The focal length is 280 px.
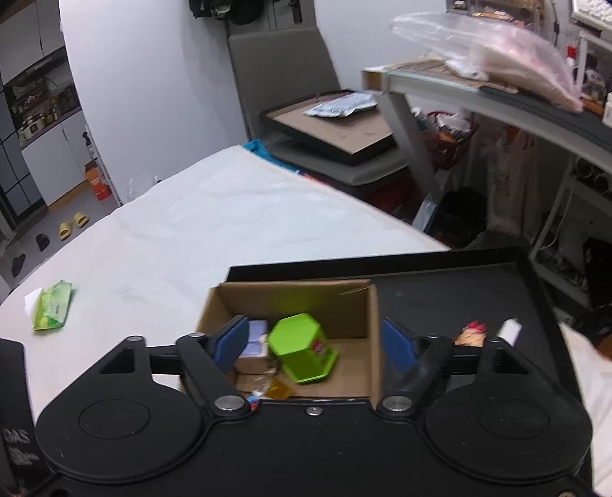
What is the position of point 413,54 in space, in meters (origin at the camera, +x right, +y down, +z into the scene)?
(0.299, -0.596, 0.672)

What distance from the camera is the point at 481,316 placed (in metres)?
0.296

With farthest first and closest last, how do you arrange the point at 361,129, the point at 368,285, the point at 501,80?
the point at 361,129, the point at 501,80, the point at 368,285

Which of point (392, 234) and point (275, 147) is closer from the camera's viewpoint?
point (392, 234)

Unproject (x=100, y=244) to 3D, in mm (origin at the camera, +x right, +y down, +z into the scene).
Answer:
(-479, -17, 506)

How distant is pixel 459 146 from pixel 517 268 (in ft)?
1.112

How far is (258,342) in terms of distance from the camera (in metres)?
0.261

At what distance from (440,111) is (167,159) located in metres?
1.416

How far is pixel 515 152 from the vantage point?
48.0cm

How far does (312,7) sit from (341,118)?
0.548 m

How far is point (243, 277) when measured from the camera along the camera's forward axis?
37.0cm

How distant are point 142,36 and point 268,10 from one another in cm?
68.1

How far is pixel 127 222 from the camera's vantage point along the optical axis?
0.550 m

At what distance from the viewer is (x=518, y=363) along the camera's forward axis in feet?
0.223

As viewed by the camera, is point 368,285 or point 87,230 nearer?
point 368,285

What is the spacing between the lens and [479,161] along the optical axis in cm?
71.4

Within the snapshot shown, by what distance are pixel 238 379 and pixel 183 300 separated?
0.158m

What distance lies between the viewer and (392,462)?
0.039 metres

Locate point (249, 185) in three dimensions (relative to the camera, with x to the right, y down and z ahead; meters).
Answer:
(-0.136, -0.140, 0.575)

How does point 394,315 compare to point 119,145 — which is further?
point 119,145

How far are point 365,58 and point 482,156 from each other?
0.537 meters

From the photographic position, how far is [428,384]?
0.205ft

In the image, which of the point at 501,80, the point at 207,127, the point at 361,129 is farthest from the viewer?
the point at 207,127
